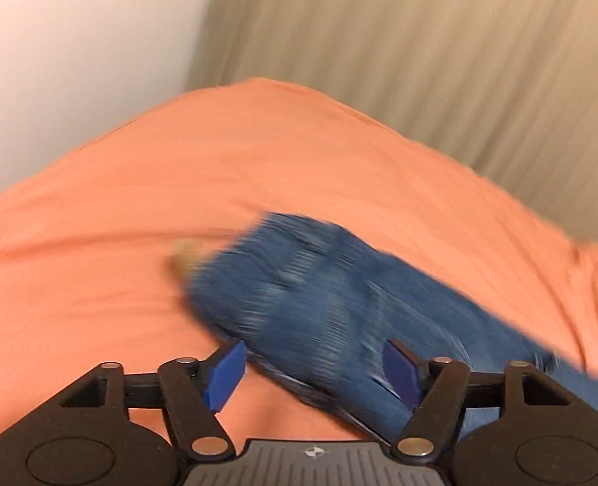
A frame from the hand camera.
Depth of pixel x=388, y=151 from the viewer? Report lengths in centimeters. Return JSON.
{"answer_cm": 69.5}
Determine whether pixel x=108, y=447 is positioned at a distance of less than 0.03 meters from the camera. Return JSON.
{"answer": false}
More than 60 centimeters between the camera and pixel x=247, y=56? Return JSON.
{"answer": true}
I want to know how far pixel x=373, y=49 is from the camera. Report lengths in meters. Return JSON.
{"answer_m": 1.217}
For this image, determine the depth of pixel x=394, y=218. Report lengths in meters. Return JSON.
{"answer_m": 0.464}
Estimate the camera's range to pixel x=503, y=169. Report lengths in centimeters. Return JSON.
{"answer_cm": 135.1}
